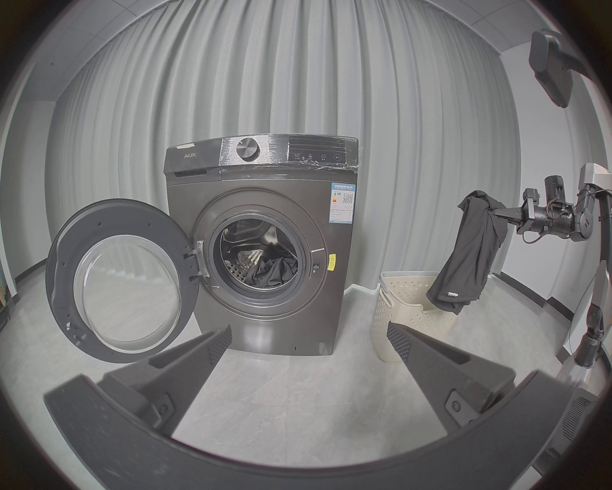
The point at (x=283, y=204) is at a depth of 17.7 inches.
Seen from the camera, the point at (x=249, y=356) lies at a depth of 25.1 inches.
Looking through the camera, the point at (x=189, y=156) is about 15.3 inches away.
Between the point at (x=381, y=380) and the point at (x=441, y=156), the greater distance from the camera belongs to the point at (x=441, y=156).
The picture puts the point at (x=220, y=284) at a depth of 21.0 inches.
The distance from the camera to the point at (x=339, y=208) is 17.6 inches.
The point at (x=339, y=208) and the point at (x=283, y=204) sit about 6.0 inches from each other.
